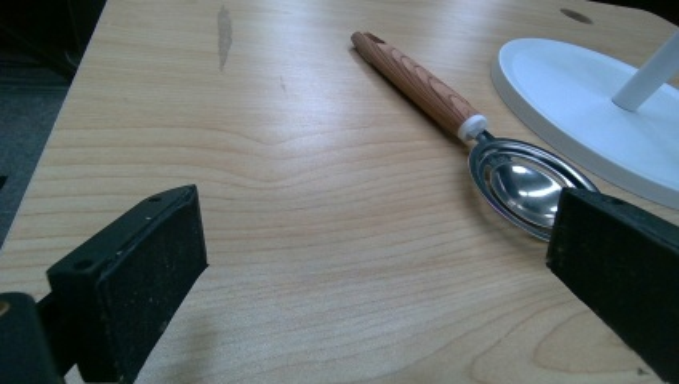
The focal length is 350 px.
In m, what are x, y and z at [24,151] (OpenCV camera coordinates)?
(-0.859, -0.112, 0.941)

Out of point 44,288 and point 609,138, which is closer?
point 44,288

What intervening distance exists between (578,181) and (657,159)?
0.308 feet

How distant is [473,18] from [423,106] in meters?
0.23

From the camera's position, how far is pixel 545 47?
0.32m

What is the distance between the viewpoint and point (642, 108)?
278 millimetres

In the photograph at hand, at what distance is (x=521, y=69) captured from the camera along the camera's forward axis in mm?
276

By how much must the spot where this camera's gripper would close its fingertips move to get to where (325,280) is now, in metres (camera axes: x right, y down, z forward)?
(-0.015, 0.031, 0.017)

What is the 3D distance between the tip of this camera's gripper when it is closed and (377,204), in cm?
4.9

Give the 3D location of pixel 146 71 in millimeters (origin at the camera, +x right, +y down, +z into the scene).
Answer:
(-106, -67, 190)

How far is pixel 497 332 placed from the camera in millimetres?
130

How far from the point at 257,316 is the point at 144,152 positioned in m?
0.09

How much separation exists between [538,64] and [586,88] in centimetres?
4.2

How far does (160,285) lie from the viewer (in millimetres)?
72

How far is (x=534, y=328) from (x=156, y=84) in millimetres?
211

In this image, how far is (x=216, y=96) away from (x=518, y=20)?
38.2 cm

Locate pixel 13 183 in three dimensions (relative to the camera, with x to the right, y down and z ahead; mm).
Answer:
(-825, -23, 873)

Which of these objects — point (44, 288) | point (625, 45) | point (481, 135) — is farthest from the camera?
point (625, 45)

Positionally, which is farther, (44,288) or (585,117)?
(585,117)

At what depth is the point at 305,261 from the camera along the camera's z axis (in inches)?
5.20

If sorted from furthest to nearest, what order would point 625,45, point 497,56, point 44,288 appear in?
point 625,45
point 497,56
point 44,288

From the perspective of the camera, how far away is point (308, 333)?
0.377 feet

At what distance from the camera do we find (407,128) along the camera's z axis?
8.09 inches

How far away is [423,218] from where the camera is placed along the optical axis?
0.525 ft

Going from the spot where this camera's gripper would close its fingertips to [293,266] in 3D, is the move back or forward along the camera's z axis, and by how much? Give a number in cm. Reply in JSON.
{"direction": "forward", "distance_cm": 1.9}

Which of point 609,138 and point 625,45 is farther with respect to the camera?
point 625,45

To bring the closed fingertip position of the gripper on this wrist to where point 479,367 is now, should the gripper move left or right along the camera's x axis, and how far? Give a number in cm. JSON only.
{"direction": "right", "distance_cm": 3.8}
